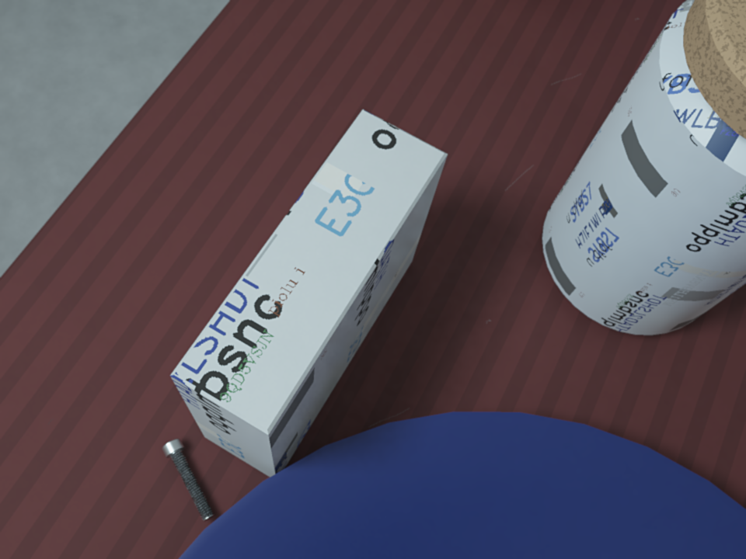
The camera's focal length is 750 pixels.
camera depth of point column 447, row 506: 0.228 meters
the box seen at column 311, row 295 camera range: 0.186 meters
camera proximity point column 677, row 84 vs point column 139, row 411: point column 677, row 84
